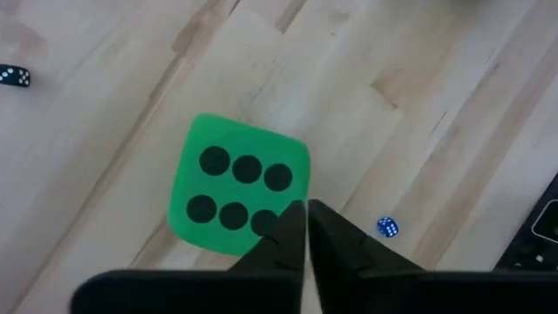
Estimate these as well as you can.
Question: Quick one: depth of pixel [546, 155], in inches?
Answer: 11.6

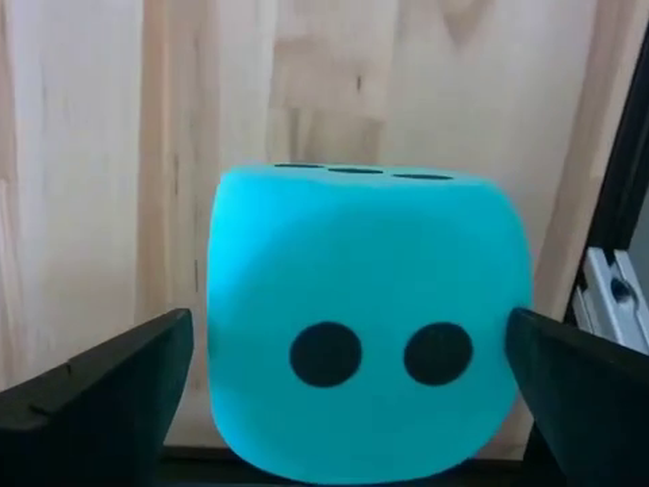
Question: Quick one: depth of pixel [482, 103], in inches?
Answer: 6.4

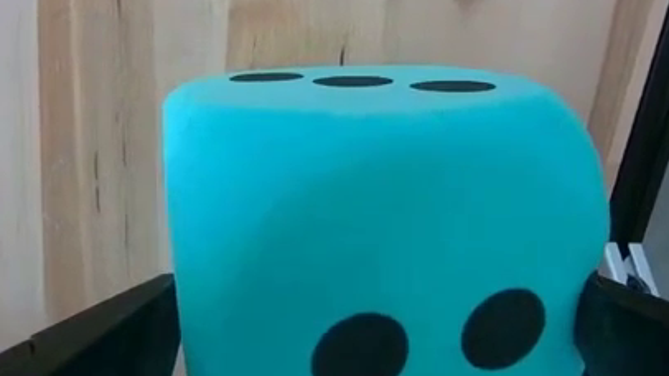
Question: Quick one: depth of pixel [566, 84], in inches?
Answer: 6.4

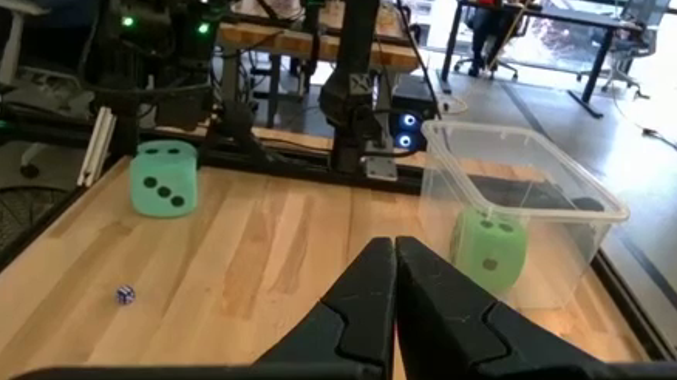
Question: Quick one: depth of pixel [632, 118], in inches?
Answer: 165.1

